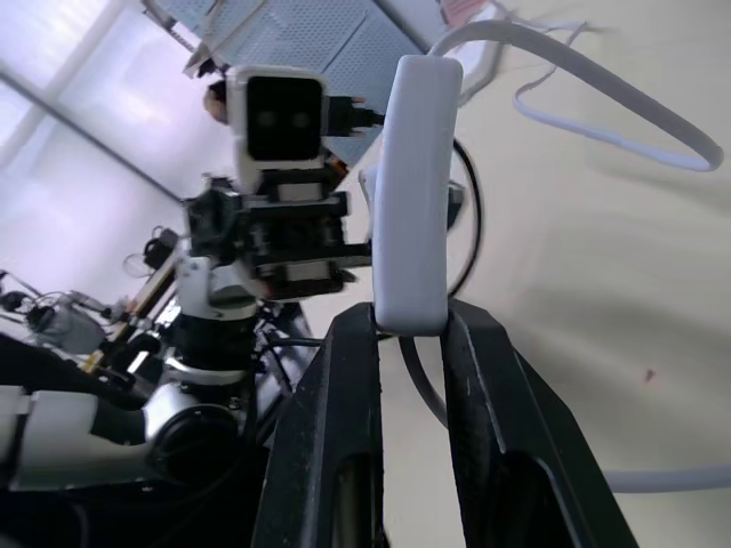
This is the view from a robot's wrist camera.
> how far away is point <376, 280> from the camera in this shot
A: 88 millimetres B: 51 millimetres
A
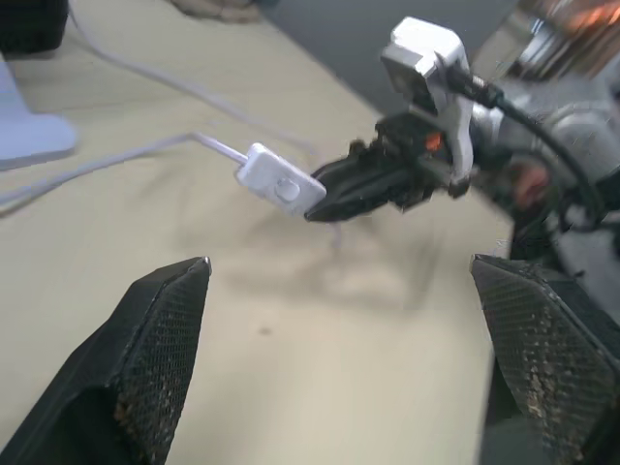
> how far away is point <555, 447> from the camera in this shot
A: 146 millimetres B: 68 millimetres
B
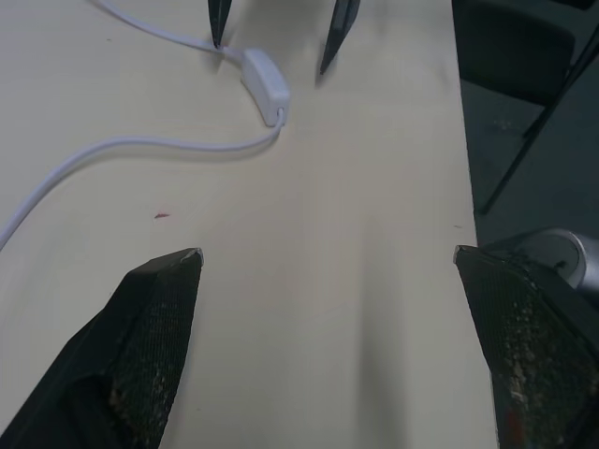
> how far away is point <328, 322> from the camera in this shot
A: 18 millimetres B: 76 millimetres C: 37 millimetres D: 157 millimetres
D
